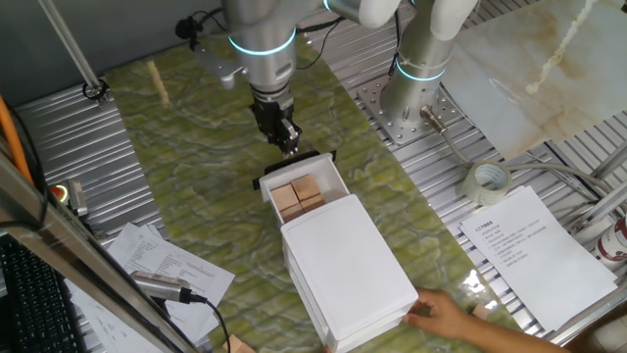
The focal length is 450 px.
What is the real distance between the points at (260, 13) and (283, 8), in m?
0.035
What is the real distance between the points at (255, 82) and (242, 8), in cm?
14.7
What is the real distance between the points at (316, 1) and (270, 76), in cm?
13.2
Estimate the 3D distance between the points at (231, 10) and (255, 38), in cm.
5.0
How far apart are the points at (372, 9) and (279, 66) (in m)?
0.165
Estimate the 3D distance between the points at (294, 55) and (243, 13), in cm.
13.3
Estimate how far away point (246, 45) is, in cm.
64.5
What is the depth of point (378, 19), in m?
0.622
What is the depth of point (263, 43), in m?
0.638
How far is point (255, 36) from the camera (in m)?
0.625
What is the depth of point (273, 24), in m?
0.614
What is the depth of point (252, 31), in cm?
61.7
